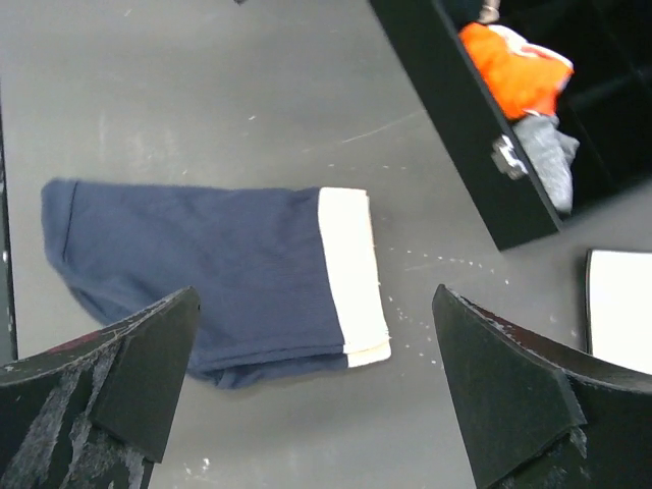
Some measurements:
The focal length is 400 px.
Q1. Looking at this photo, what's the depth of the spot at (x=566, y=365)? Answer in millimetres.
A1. 82 millimetres

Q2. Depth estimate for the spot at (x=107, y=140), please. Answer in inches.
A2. 12.4 inches

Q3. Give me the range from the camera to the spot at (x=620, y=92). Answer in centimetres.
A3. 35.3 centimetres

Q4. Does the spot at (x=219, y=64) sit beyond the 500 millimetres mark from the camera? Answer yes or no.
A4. no

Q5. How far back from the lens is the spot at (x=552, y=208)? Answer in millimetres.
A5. 278 millimetres

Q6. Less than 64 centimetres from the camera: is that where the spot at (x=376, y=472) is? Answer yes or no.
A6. yes

